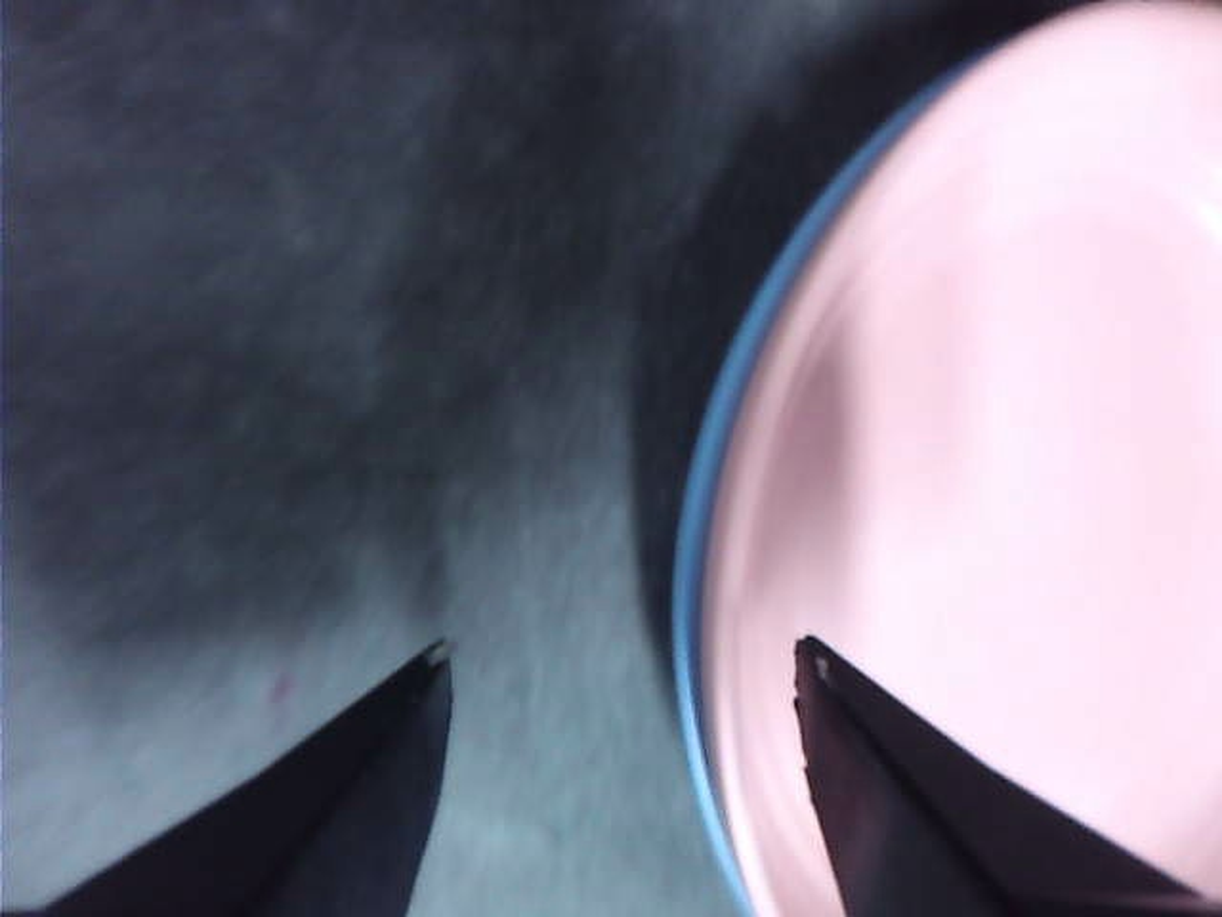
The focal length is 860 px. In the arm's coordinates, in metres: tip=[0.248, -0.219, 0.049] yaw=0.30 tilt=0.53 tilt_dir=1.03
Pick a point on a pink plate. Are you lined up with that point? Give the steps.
Pink plate: at (974, 472)
Going straight down, the gripper lands at: (566, 629)
Gap right in the picture ~ 0.082 m
Gap up in the picture ~ 0.026 m
Picture right, in the arm's axes = (cos(yaw), sin(yaw)) = (cos(0.30), sin(0.30)) = (0.955, 0.296)
Picture up, in the arm's axes = (-sin(yaw), cos(yaw)) = (-0.296, 0.955)
Move = gap right * picture right + gap up * picture up = 0.082 * (0.955, 0.296) + 0.026 * (-0.296, 0.955) = (0.071, 0.049) m
Goal = tip + move = (0.248, -0.219) + (0.071, 0.049) = (0.319, -0.170) m
Distance to move = sqrt(0.071**2 + 0.049**2) = 0.086 m
Lined up (within 0.02 m)? 0.086 >= 0.02, so no
